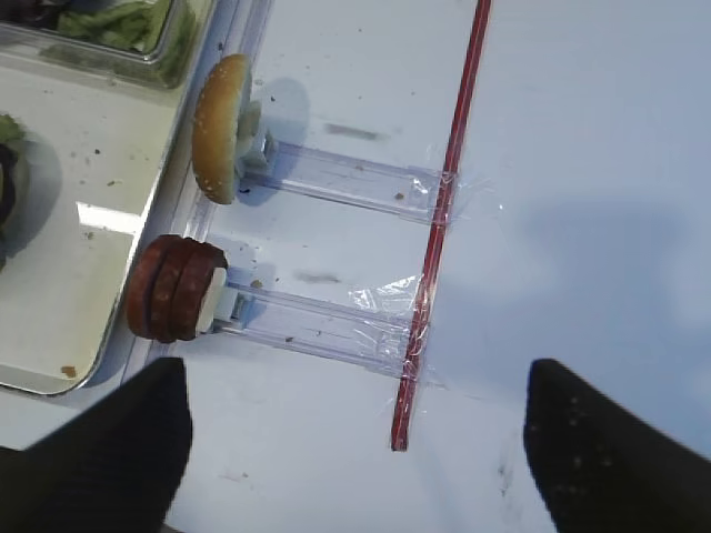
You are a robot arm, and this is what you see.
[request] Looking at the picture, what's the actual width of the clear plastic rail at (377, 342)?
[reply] 3.6 centimetres
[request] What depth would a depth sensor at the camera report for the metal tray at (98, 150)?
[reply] 39.1 centimetres
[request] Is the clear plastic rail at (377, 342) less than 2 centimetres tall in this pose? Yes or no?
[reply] No
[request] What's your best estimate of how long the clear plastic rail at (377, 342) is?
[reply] 12.6 centimetres
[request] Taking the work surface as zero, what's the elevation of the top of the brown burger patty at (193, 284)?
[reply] 5.7 centimetres
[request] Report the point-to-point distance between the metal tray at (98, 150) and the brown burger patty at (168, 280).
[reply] 14.1 centimetres
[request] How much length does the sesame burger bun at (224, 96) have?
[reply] 8.4 centimetres
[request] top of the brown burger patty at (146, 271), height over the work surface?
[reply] 6.3 centimetres
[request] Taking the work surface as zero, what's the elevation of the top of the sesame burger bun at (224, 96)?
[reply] 9.5 centimetres
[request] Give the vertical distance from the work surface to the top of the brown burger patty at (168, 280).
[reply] 6.1 centimetres
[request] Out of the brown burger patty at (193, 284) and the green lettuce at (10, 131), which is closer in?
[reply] The brown burger patty
